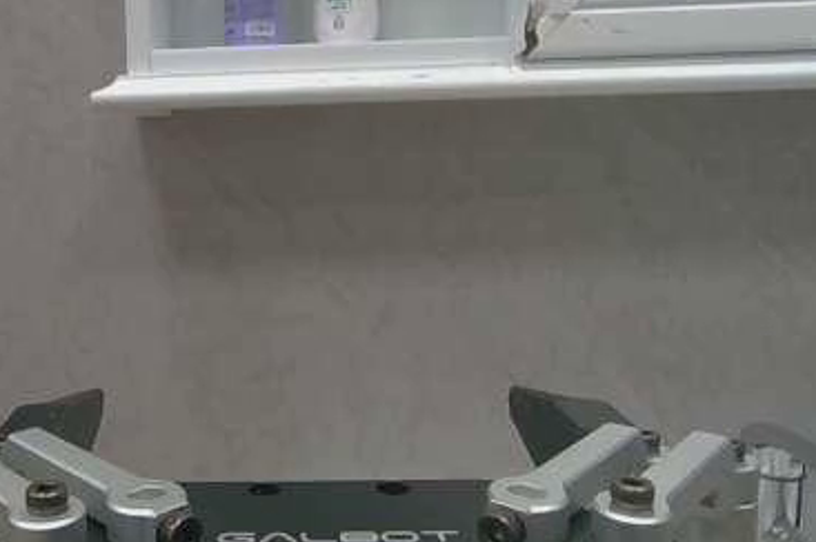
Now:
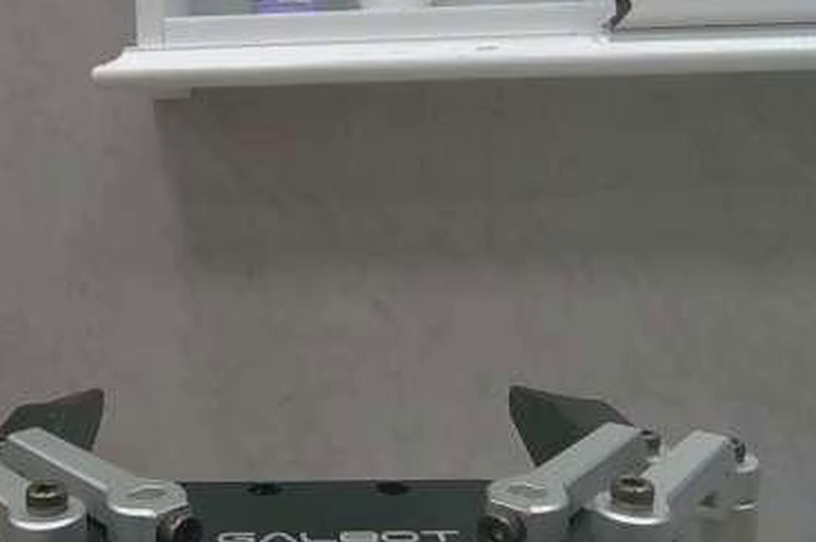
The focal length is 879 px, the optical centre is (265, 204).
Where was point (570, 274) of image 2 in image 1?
[497, 266]
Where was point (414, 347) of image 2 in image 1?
[366, 331]
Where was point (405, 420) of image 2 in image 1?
[359, 395]
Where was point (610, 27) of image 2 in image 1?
[522, 58]
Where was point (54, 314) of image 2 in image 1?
[50, 308]
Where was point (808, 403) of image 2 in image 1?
[696, 371]
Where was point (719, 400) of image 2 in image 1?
[623, 371]
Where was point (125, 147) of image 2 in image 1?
[113, 160]
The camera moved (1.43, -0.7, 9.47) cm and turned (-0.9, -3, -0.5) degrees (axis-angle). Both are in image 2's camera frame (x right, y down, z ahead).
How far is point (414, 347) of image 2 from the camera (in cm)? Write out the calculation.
In image 1: (366, 331)
Lens distortion: small
Corrected for the turn = (366, 331) rotated by (0.9, 3, 0.5) degrees = (412, 319)
Parallax in y = 319 - 347 = -28 px
Pixels from centre = 319 - 204 = 115 px
Depth = (focal length * move down - pixels from centre * move ahead) / parallax = (879 * (-0.7) - 115 * 9.47) / (-28) = (-615.3 - 1089.05) / (-28) = -1704.35 / (-28) = 60.9 cm
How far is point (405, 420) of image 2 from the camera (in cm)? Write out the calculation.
In image 1: (359, 395)
Lens distortion: small
Corrected for the turn = (359, 395) rotated by (0.9, 3, 0.5) degrees = (404, 383)
Parallax in y = 383 - 420 = -37 px
Pixels from centre = 383 - 204 = 179 px
Depth = (focal length * move down - pixels from centre * move ahead) / parallax = (879 * (-0.7) - 179 * 9.47) / (-37) = (-615.3 - 1695.13) / (-37) = -2310.43 / (-37) = 62.4 cm
